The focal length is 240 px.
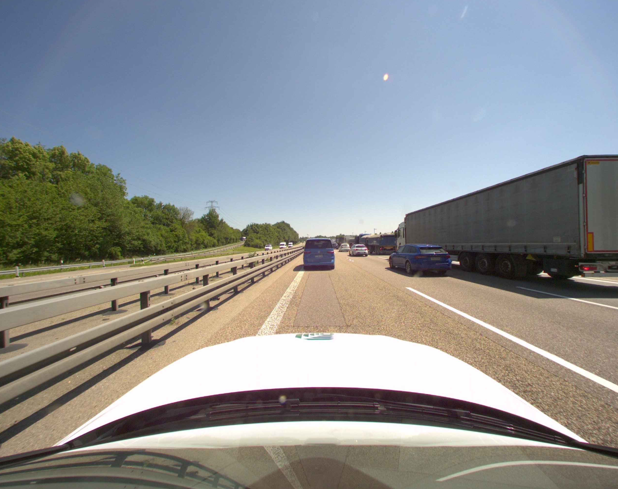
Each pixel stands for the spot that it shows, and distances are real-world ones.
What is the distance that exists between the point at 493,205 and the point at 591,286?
4.14 metres

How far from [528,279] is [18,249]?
45.4m

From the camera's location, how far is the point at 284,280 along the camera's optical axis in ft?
33.5

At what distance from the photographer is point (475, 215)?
11453 millimetres

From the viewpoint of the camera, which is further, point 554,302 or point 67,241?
point 67,241

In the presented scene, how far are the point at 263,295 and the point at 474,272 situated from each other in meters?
10.6

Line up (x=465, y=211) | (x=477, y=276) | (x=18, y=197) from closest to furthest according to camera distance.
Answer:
(x=477, y=276) → (x=465, y=211) → (x=18, y=197)

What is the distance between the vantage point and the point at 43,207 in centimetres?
2833

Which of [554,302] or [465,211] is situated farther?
[465,211]

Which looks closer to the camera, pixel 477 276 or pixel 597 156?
pixel 597 156

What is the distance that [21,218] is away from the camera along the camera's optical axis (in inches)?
1050

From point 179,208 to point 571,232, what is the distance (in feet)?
273

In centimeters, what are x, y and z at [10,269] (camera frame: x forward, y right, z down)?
(2565, -3189, 267)

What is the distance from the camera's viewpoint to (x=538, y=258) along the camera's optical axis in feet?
28.4

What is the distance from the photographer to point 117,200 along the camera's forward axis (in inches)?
1585

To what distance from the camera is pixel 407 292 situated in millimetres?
7197

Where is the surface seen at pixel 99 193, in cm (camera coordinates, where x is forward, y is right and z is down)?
(3760, -3294, -793)

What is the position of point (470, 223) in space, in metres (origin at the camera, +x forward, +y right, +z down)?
(11.72, 8.06, -1.01)

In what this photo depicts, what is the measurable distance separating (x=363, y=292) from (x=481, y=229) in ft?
25.2

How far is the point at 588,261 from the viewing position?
705 cm

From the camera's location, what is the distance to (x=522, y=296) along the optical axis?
254 inches

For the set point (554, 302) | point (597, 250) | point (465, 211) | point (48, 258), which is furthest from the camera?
point (48, 258)

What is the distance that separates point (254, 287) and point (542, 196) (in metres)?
10.5
